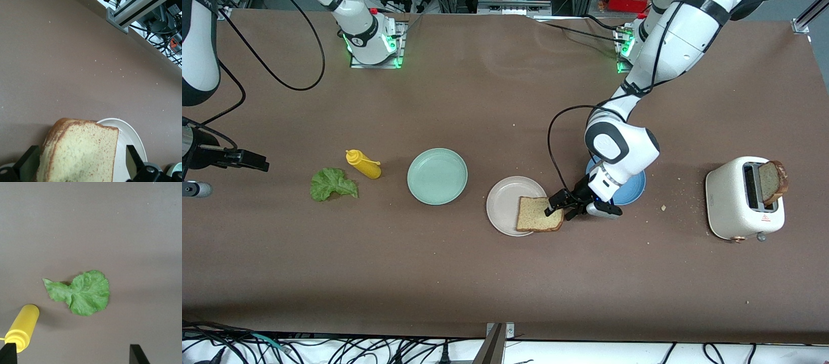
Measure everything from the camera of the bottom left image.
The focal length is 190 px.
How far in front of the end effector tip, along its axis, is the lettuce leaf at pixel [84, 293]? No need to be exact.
32 centimeters

